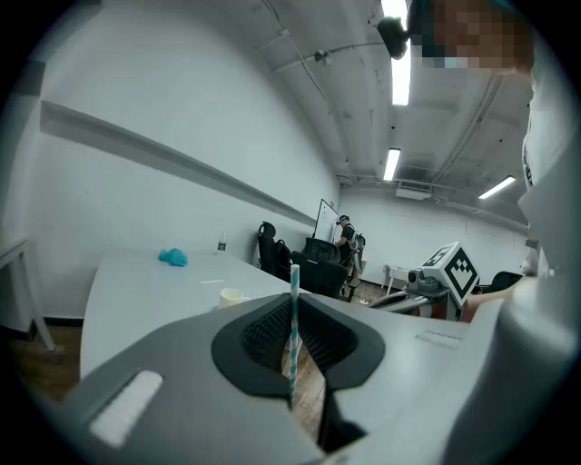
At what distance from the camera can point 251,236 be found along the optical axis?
1.751 metres

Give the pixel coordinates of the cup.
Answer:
[231, 297]

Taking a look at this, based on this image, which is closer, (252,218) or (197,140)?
(197,140)

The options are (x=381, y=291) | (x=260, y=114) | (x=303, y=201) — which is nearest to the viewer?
(x=260, y=114)

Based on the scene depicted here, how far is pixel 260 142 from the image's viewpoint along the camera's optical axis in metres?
1.409

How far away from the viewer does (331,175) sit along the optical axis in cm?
367.5

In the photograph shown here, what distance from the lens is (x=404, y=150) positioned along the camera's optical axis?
2305mm

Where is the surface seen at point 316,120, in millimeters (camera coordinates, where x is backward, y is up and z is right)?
(-2130, 2049, 448)

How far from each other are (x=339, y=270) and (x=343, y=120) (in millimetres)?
2765

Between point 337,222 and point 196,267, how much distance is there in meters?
2.786

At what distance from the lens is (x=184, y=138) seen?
0.758m

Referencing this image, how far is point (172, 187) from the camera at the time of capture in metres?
0.870

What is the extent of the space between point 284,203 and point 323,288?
1.354 m

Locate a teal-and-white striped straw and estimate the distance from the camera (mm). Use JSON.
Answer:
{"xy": [294, 313], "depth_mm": 103}

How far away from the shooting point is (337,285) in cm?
99.0

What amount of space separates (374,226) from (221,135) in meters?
4.520

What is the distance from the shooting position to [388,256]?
3708mm

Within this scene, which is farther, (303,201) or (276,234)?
(303,201)

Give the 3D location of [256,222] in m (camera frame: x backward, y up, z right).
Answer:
(-1.795, 0.108, -0.481)
